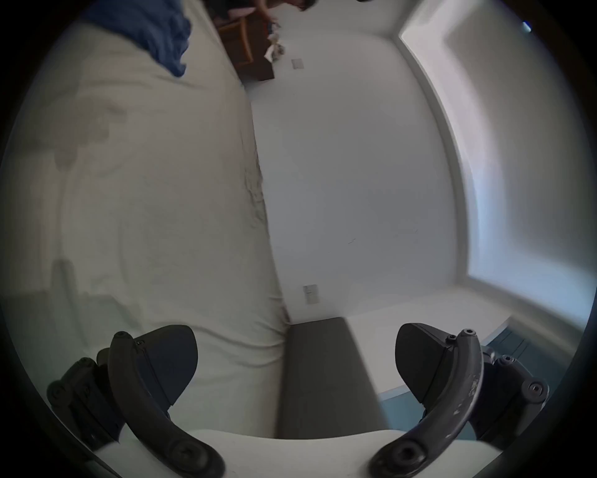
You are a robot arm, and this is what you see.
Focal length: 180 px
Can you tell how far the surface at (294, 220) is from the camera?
135.6 centimetres
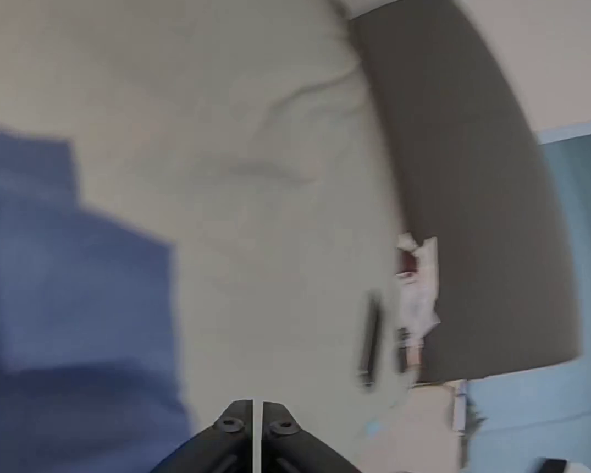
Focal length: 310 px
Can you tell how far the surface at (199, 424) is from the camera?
15.2 centimetres
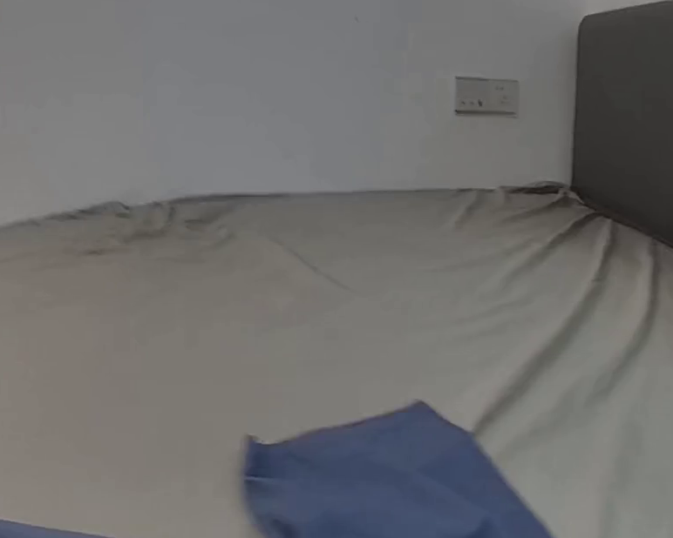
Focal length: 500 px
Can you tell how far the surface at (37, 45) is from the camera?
108.6 centimetres
